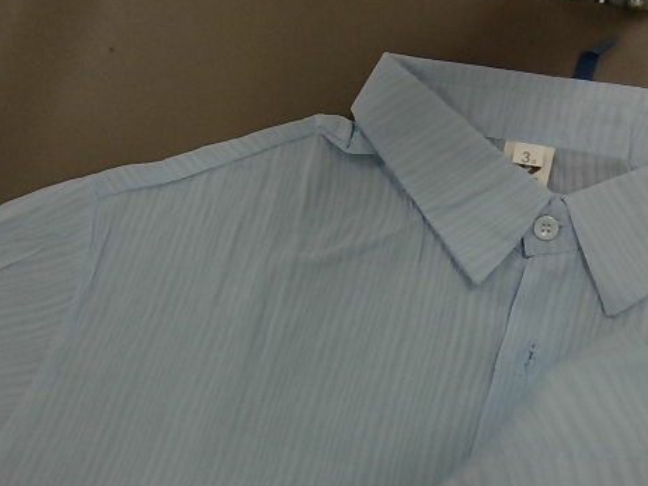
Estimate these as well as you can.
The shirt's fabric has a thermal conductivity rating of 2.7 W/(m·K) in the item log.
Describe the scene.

A light blue shirt with fine stripes lies on a plain brown surface. Its collar is on the right, and a shoulder and part of a sleeve extend to the left.

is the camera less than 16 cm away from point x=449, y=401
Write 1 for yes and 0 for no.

0

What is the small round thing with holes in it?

A button

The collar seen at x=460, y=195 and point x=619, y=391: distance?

about 13.6 cm

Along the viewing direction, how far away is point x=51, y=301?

about 37.6 cm

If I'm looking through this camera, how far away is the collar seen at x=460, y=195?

about 33.8 cm

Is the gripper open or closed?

I can't tell, because the gripper's jaws aren't clearly visible.

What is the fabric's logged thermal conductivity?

It is logged as 2.7 W/(m·K).

